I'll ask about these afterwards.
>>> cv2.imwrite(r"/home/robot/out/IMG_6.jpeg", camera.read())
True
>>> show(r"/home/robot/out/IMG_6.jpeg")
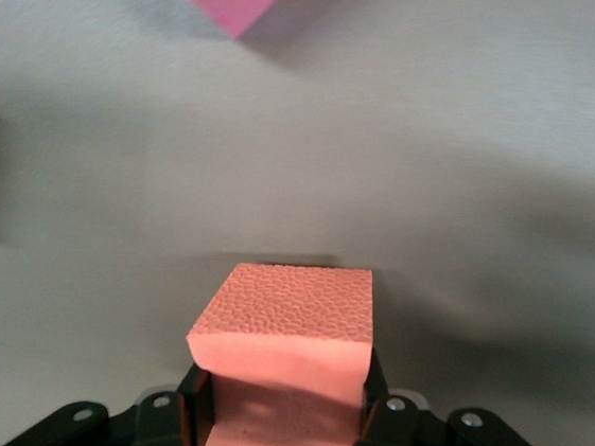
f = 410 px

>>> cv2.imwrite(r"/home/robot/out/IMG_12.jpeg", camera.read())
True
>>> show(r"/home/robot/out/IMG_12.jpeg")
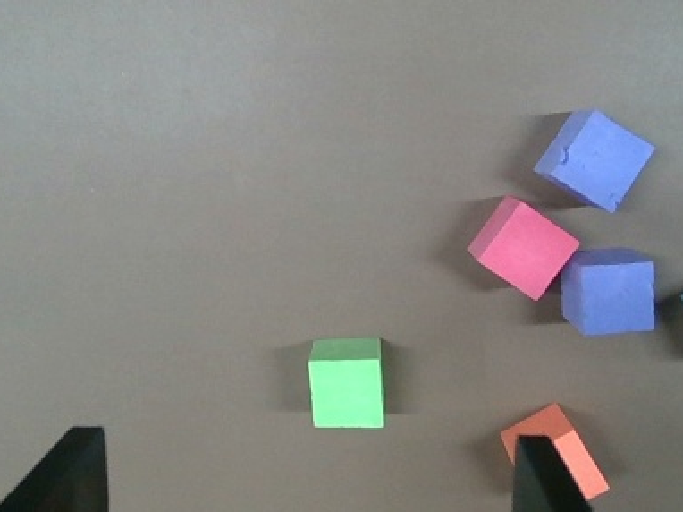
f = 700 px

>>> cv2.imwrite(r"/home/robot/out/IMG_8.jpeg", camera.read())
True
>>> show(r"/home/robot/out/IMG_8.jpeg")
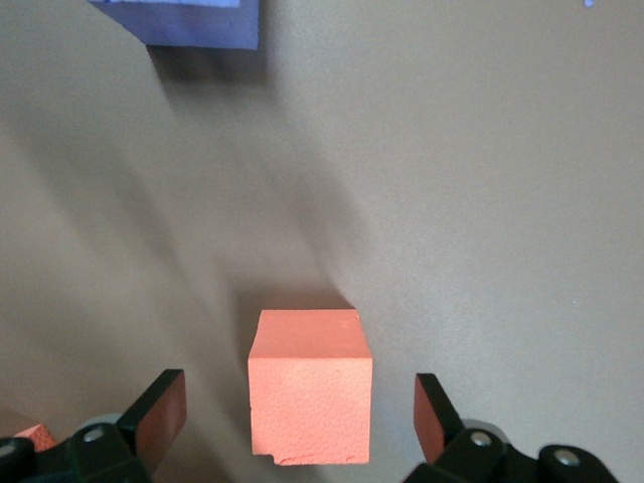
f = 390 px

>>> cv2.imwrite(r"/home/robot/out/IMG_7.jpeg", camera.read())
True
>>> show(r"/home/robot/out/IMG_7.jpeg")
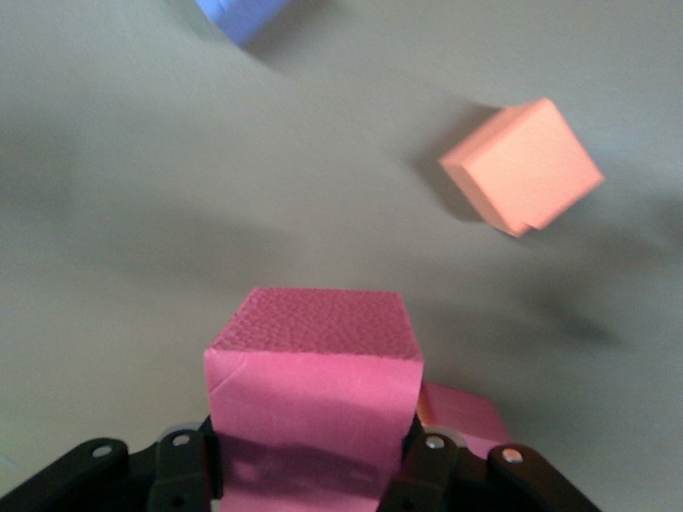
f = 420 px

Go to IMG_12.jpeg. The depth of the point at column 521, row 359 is 63.8cm.
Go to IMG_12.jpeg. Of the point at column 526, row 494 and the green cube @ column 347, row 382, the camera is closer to the point at column 526, row 494.
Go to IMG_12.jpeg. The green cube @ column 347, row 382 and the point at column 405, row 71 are 27.0cm apart.
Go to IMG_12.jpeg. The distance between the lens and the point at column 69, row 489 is 13.5cm.
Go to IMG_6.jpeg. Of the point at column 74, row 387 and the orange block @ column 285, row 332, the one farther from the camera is the point at column 74, row 387.
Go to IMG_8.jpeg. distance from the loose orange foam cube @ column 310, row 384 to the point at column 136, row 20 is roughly 18.5cm
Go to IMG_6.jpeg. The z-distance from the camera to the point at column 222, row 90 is 18.7cm.
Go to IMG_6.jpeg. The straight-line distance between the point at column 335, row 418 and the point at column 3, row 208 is 18.9cm.
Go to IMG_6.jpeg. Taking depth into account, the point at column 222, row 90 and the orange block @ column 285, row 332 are 11.5cm apart.
